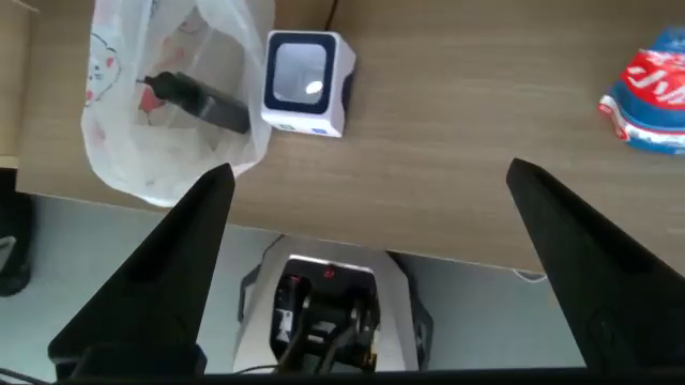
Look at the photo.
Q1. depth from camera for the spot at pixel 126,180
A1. 16.7 inches.

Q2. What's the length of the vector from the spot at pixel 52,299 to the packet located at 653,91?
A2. 84.0 inches.

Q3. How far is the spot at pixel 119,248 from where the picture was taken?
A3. 59.2 inches.

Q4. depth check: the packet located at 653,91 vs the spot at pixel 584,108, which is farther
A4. The spot at pixel 584,108.

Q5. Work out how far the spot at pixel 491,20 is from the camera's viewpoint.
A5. 15.9 inches.

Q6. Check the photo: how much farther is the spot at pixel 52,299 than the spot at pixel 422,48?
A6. 45.8 inches.

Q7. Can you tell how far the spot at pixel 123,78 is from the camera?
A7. 16.0 inches.

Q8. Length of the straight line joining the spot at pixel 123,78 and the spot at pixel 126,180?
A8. 4.7 inches.

